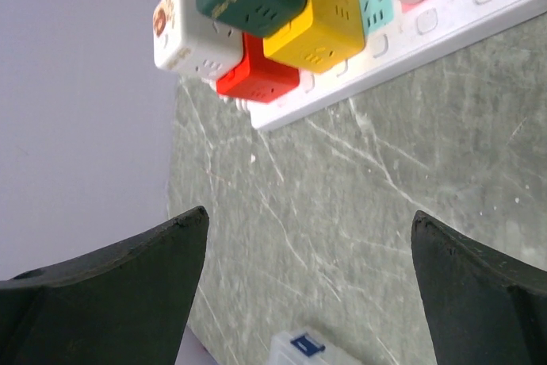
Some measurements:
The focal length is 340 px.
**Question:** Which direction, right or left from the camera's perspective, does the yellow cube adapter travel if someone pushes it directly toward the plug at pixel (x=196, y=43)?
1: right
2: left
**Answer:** 2

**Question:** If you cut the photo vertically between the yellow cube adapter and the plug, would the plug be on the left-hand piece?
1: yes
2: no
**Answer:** 1

